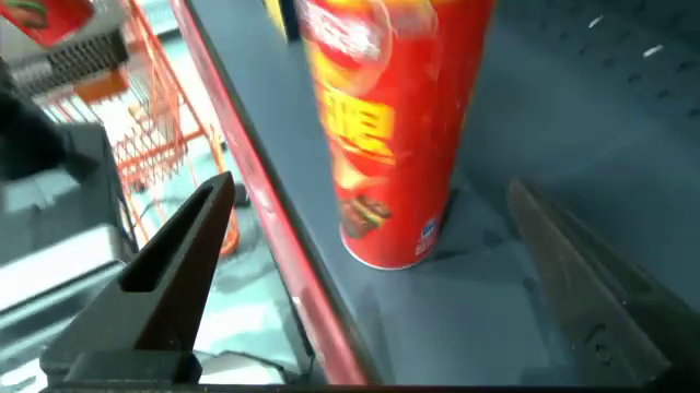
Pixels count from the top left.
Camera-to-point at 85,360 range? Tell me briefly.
The camera is 6.1 centimeters from the point at 85,360.
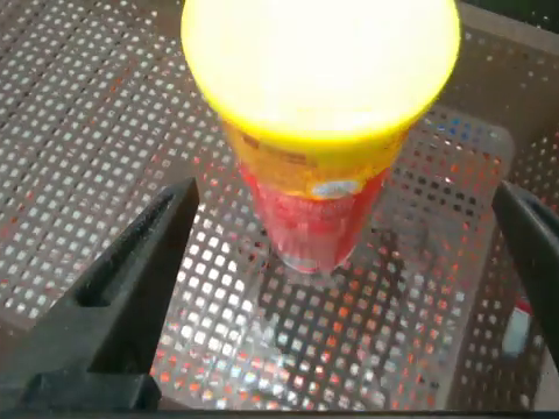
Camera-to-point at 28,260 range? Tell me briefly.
The camera is 31.8 centimeters from the point at 28,260.
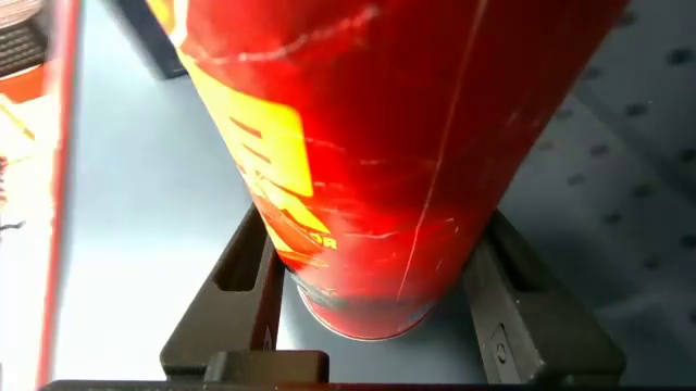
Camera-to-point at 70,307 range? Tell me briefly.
The camera is 21.9 centimeters from the point at 70,307.
